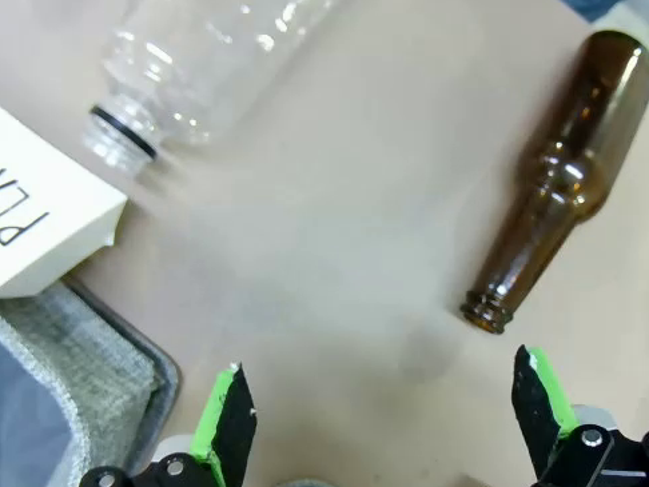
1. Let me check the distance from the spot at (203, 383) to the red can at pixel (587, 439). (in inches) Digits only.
can't see any red can
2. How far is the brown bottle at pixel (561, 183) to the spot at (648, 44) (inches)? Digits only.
56.5
